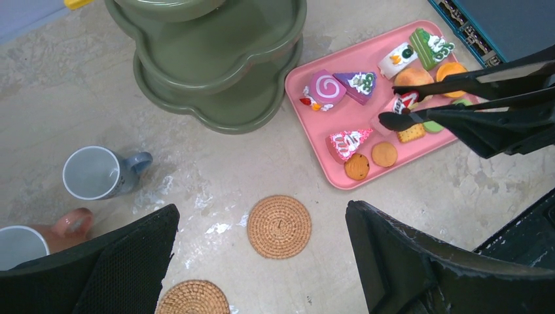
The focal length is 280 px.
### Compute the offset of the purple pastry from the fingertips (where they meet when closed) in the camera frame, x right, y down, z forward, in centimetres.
(12.9, -15.0, 29.9)

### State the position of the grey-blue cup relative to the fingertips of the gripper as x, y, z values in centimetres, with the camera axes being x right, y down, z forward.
(-25.5, -0.5, 25.3)

